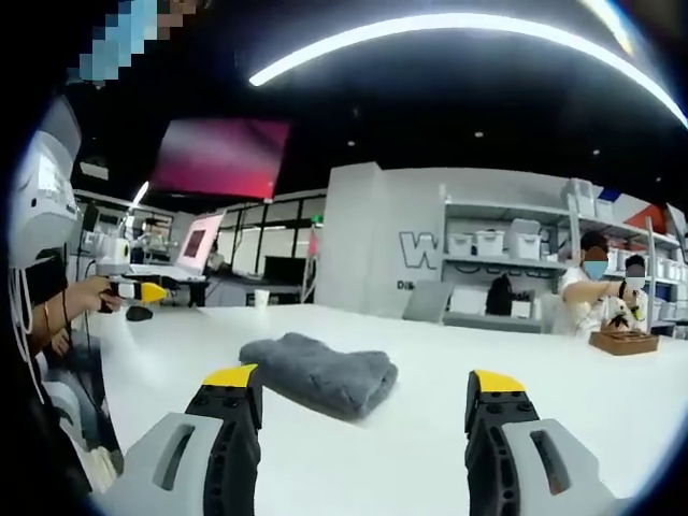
**Question:** How far off is the spot at (507, 305) from whoever took this picture?
**Answer:** 2.25 m

**Question:** How far do you reckon the spot at (234, 275) is from the spot at (367, 82)?
**Answer:** 3.08 m

**Question:** So how far away from us is the spot at (254, 114) in this picture?
**Answer:** 0.75 m

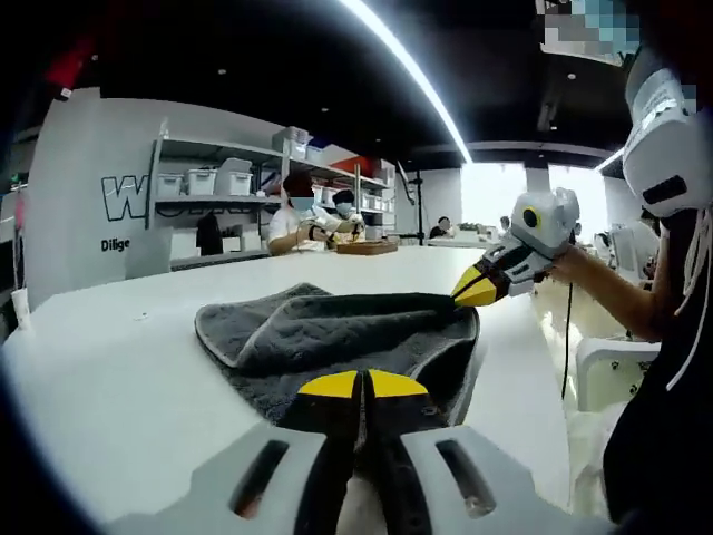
**Question:** How far off is the spot at (204, 377) from whoever took this picture?
**Answer:** 0.18 m

**Question:** How far do you reckon the spot at (467, 196) is from the spot at (541, 159)?
**Answer:** 2.42 m

**Question:** So how far away from us is the spot at (467, 196) in this picture?
**Answer:** 5.54 m

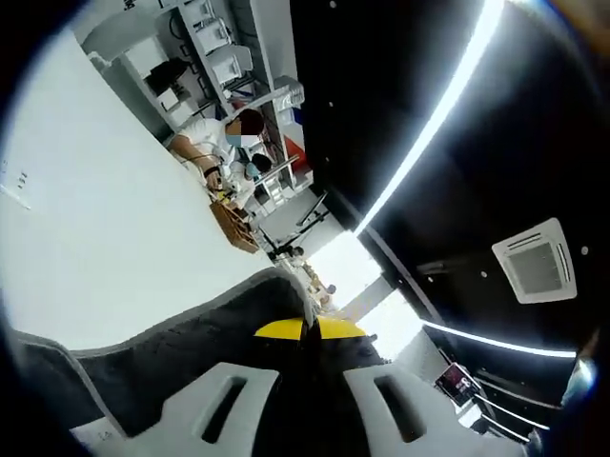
**Question:** How far off is the spot at (453, 167) from whoever took this picture?
**Answer:** 2.07 m

**Question:** How far do you reckon the spot at (289, 139) is from the spot at (393, 138)?
**Answer:** 2.56 m

**Question:** So how far away from us is the spot at (393, 138) in this picture?
**Answer:** 2.61 m

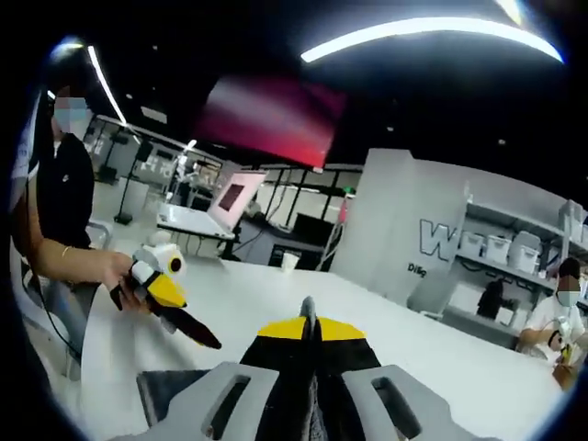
**Question:** How far off is the spot at (248, 224) from whoever took this picture?
**Answer:** 2.75 m

**Question:** How far do you reckon the spot at (225, 88) is from the spot at (248, 224)?
**Answer:** 2.21 m

**Question:** So how far away from us is the spot at (333, 254) in this picture?
**Answer:** 3.40 m

